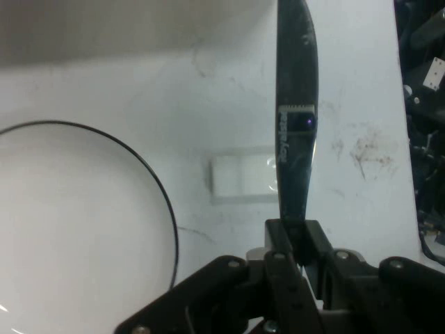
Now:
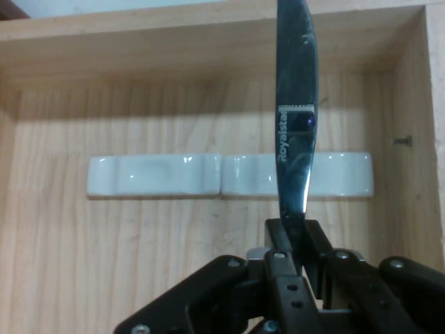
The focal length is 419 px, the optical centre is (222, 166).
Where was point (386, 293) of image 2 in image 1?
on the gripper
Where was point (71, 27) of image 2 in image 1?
out of view
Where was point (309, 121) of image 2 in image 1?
moved
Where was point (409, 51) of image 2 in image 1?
out of view
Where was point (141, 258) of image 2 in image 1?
out of view
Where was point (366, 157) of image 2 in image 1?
out of view
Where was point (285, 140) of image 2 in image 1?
moved
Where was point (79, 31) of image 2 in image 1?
out of view
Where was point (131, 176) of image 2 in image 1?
out of view
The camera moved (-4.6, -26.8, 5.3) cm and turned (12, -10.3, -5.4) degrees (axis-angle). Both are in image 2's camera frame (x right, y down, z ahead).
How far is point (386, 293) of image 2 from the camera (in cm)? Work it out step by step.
Same point in image 1: it moves with the camera, so can't triangulate
Depth ≈ 10.8 cm
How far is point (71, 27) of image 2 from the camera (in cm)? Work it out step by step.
Same point in image 1: out of view, so can't triangulate
Depth ≈ 28.8 cm
